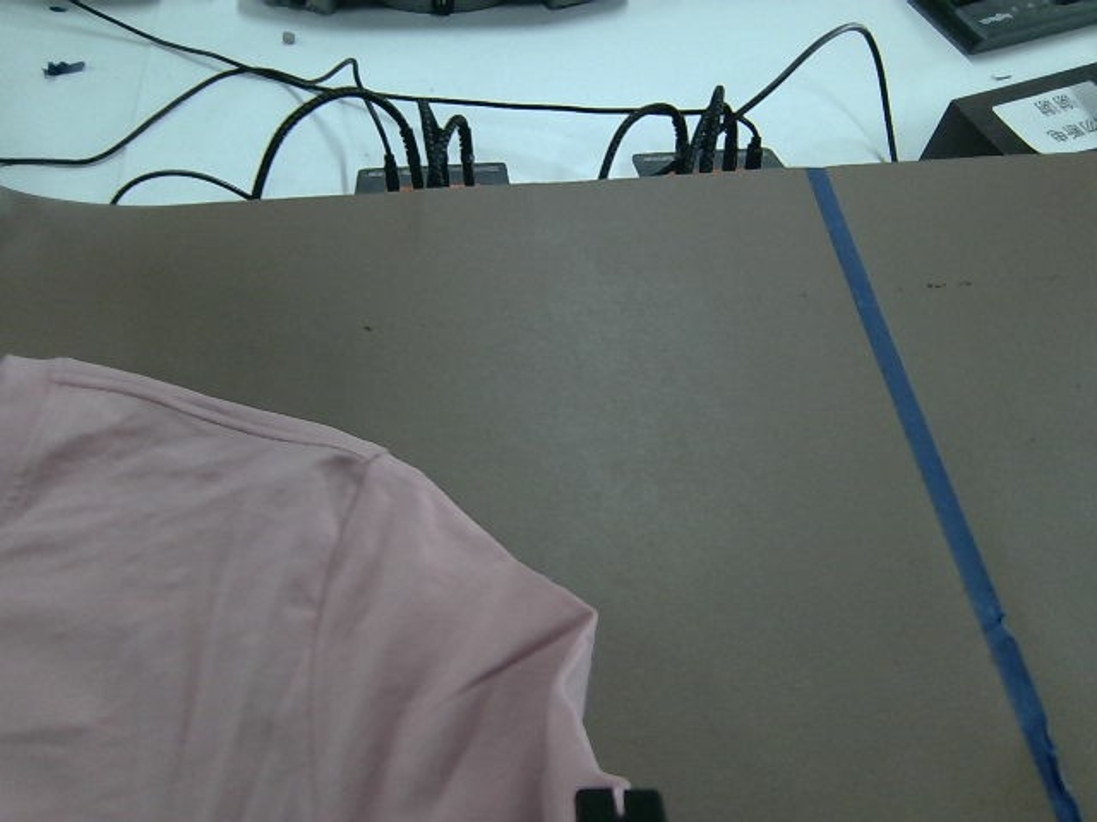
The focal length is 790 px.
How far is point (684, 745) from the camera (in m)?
0.251
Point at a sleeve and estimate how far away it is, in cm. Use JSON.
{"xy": [451, 655], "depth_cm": 26.1}
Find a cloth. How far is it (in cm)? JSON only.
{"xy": [261, 625], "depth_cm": 26.3}
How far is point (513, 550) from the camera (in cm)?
28.3
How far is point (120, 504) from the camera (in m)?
0.285
